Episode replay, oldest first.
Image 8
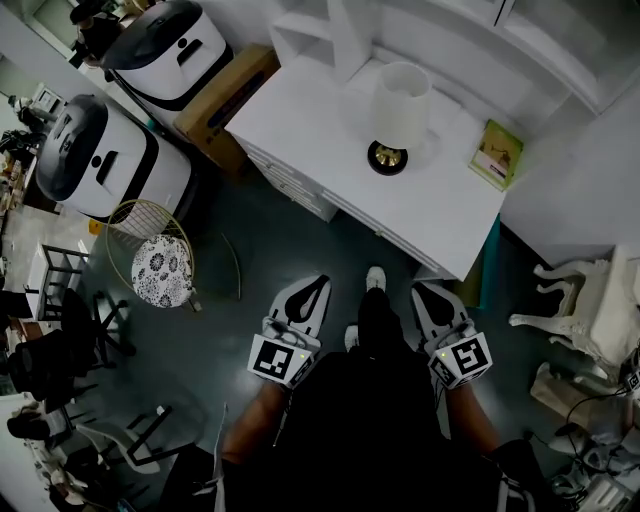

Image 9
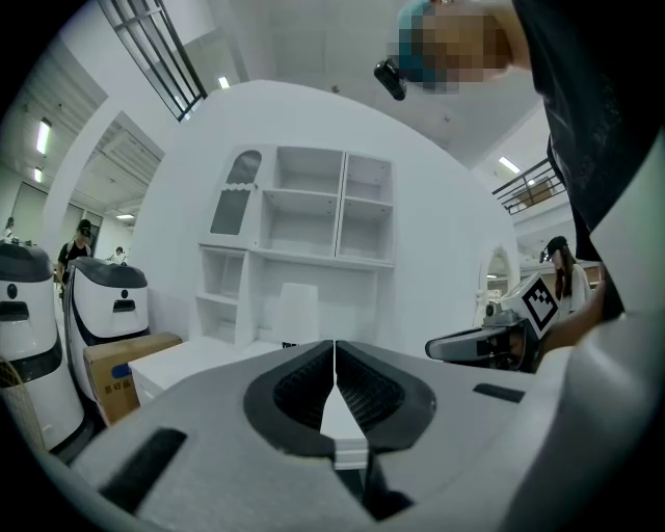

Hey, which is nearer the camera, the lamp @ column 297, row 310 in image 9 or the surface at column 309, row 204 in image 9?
the lamp @ column 297, row 310 in image 9
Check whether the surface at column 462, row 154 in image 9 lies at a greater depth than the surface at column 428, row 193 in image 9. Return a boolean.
true
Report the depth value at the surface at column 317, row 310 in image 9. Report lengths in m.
about 0.488 metres
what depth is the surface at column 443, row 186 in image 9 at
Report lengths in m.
about 1.090 metres
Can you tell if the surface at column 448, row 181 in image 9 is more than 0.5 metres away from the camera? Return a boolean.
true
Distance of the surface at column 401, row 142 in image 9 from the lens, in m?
about 1.118 metres
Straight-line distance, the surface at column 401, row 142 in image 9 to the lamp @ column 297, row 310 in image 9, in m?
about 1.558 metres
